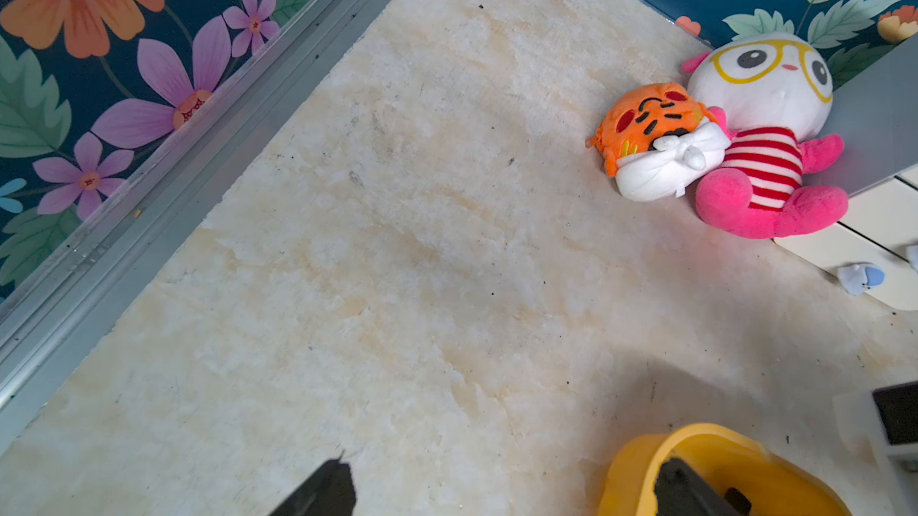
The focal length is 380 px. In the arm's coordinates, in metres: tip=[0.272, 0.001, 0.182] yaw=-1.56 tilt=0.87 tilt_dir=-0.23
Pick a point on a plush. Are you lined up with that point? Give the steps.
Plush: at (764, 77)
Going straight down, the gripper lands at: (444, 440)
Gap right in the picture ≈ 0.254 m
Gap up in the picture ≈ 0.275 m
Picture right, in the arm's axes = (cos(yaw), sin(yaw)) = (cos(-1.56), sin(-1.56)) = (0.011, -1.000)
Picture up, in the arm's axes = (-sin(yaw), cos(yaw)) = (1.000, 0.011)
Move = gap right · picture right + gap up · picture up = 0.254 · (0.011, -1.000) + 0.275 · (1.000, 0.011) = (0.278, -0.251) m
Goal = tip + move = (0.272, 0.001) + (0.278, -0.251) = (0.550, -0.250) m
Distance to move = √(0.278² + (-0.251)²) = 0.375 m
Lined up (within 0.02 m)? 0.375 ≥ 0.02, so no
